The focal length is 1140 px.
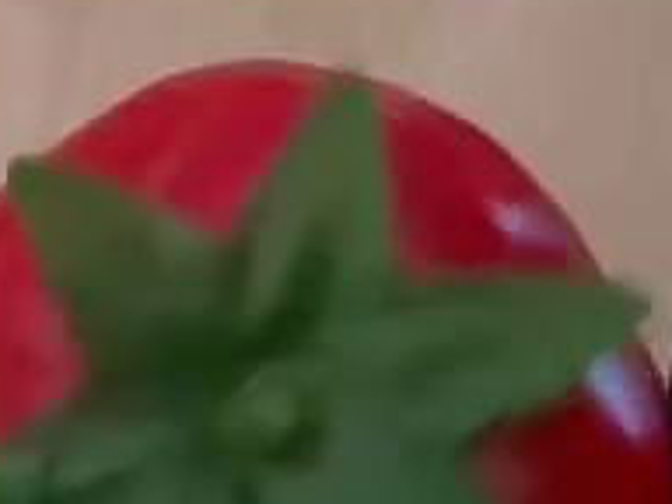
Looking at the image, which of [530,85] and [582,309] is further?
[530,85]

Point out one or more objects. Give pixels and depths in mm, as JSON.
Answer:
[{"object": "glossy red tomato", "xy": [278, 474], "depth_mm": 76}]

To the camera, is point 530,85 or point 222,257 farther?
point 530,85

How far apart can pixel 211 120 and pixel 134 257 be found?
17mm

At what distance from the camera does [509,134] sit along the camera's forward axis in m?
0.157

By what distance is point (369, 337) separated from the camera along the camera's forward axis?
80 millimetres

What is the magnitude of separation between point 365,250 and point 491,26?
9.0 cm

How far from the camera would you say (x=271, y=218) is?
0.267 ft

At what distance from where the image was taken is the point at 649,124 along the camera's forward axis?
0.519ft

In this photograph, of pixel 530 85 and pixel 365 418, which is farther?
pixel 530 85

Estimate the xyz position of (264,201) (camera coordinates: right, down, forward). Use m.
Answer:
(-0.005, -0.004, 0.082)

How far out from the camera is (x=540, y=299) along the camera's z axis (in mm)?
83

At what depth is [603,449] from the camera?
0.088 meters

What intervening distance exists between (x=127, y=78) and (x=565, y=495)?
95 millimetres

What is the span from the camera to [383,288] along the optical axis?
0.082m

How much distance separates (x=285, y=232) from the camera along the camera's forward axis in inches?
3.18

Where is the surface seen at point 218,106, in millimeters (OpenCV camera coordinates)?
(-10, -12, 93)
